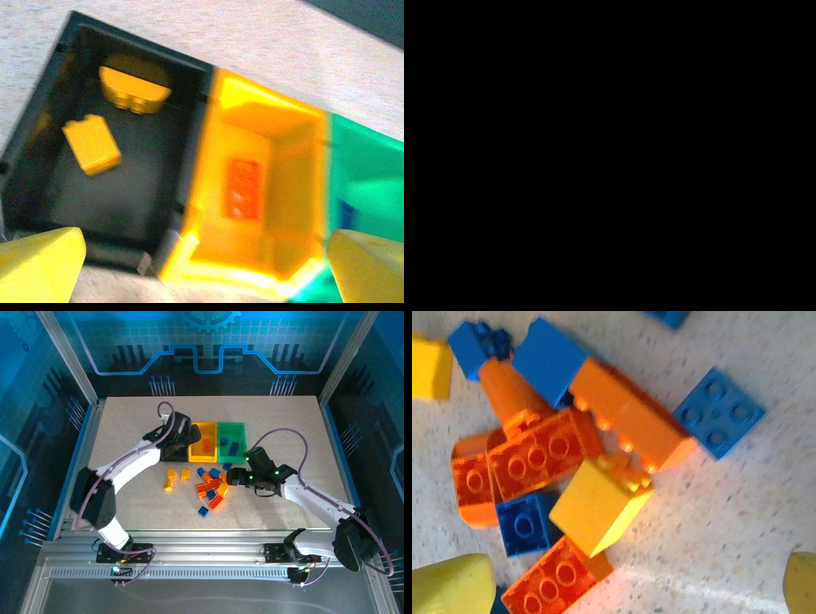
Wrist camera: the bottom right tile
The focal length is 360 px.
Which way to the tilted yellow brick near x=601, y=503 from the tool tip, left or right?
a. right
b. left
b.
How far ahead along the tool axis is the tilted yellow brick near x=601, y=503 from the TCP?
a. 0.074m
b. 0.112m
a.
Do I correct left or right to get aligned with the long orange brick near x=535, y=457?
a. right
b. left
b.
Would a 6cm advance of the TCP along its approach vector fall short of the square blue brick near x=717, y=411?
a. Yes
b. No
a.
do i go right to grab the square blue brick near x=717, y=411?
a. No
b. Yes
b.
